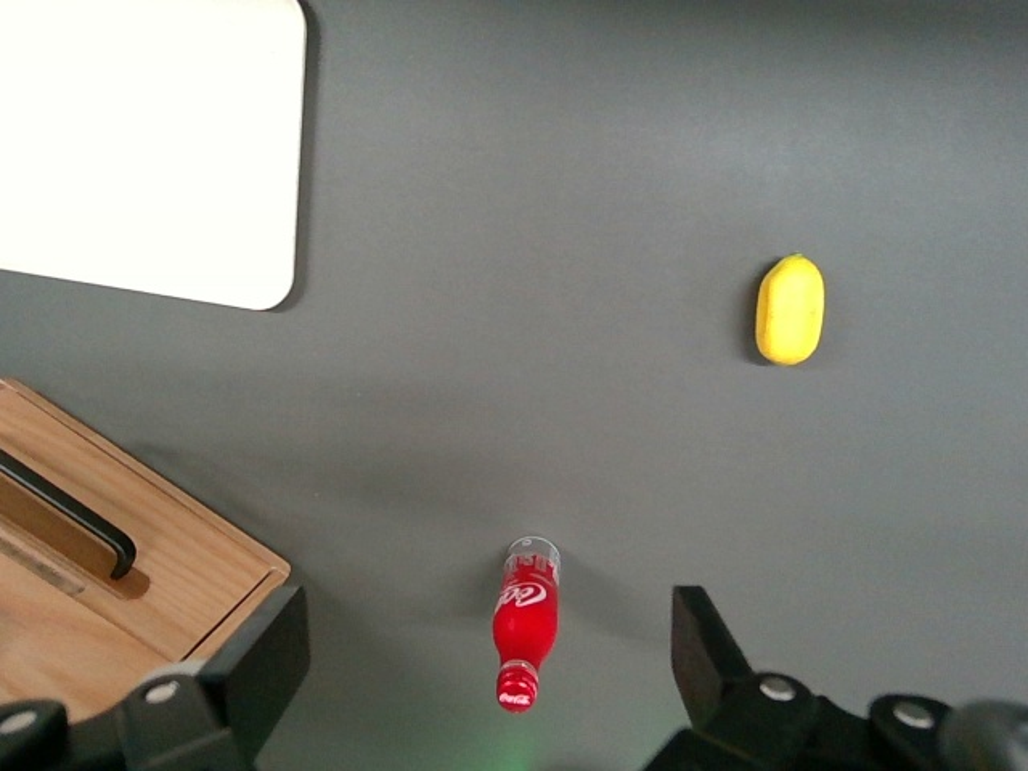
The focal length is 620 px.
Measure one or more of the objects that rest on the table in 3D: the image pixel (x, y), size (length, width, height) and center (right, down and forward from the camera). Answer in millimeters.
red coca-cola bottle: [526, 614], [48, 38, 184], [13, 180, 508] mm

